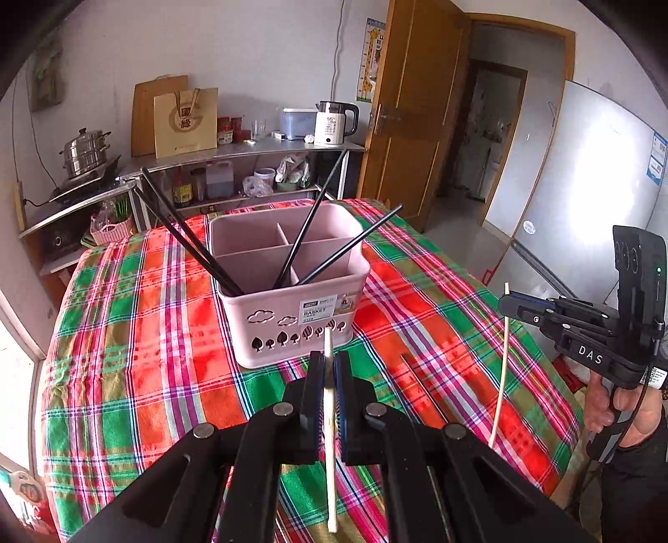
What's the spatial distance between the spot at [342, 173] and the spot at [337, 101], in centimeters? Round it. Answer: 63 centimeters
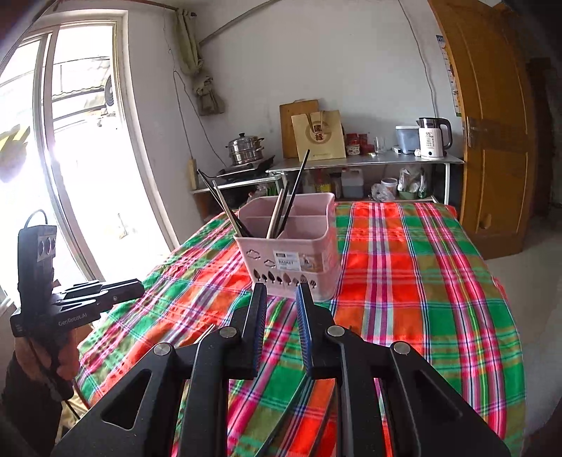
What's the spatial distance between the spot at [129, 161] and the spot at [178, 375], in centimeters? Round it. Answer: 162 centimeters
